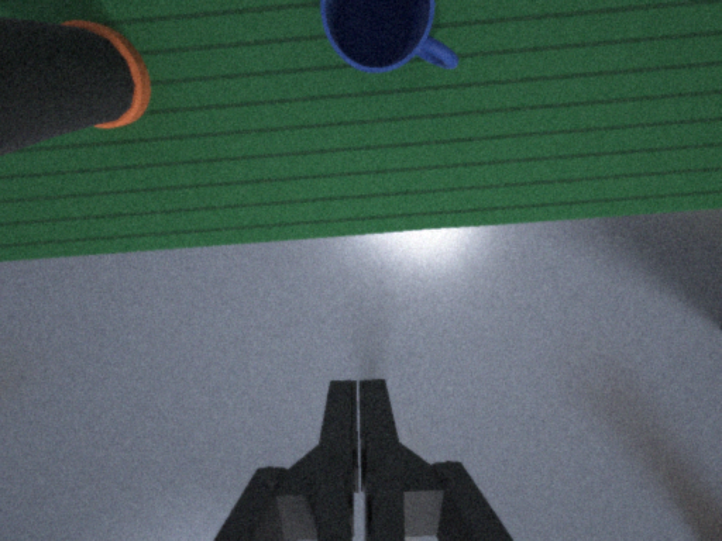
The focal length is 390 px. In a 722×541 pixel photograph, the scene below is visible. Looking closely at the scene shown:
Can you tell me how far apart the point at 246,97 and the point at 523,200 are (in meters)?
0.314

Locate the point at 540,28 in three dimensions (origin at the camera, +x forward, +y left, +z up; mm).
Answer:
(362, -167, 224)

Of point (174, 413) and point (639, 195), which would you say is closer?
point (639, 195)

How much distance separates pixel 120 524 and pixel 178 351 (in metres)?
1.244

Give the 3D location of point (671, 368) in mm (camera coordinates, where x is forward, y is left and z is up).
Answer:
(1556, -1238, -390)

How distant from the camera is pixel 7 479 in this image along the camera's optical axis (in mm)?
1858

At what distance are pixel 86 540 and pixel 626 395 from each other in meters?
2.763

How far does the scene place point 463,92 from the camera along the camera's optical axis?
1.268 feet

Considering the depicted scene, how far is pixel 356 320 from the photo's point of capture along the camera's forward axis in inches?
57.11

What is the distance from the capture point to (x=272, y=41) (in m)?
0.367

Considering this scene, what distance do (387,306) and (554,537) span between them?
1721 mm

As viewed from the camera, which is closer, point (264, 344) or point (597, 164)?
point (597, 164)

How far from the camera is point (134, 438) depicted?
1734 millimetres

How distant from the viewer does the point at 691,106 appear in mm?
393

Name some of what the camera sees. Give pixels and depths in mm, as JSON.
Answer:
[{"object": "mug", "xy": [384, 33], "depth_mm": 360}]

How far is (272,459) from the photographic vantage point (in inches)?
70.77

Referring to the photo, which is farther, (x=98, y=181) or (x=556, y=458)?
(x=556, y=458)

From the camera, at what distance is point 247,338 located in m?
1.488
